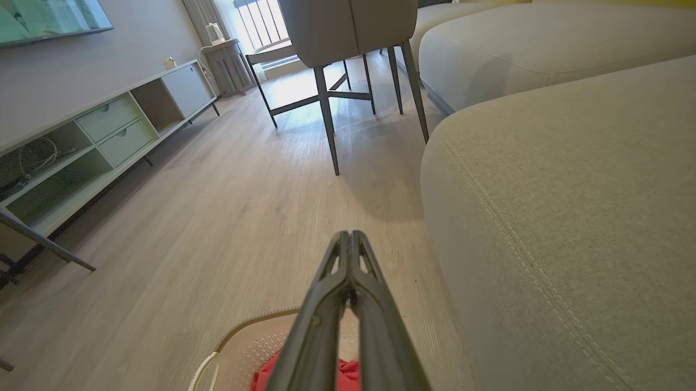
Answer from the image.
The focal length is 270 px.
(1) Give me the range from the camera to the low white cabinet @ (108,131). [mm] A rough figure will do.
Solution: approximately 1472 millimeters
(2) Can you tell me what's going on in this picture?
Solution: A gripper points down into a living room with a wood floor, a sofa on the right, chair legs ahead, a low cabinet on the left, and a basket holding something red below.
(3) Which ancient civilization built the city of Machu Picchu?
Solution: The Inca
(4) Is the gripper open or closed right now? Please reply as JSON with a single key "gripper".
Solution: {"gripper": "closed"}
(5) Is point (304,281) more distant from the camera than 1000 millimeters? Write 1 for yes and 0 for no.
Solution: 0
(6) How far does the camera sit from the basket @ (244,339), in mm? A rough figure will do.
Solution: approximately 468 millimeters
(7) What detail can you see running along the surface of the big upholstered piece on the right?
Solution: A line of stitching runs along its fabric as a seam.
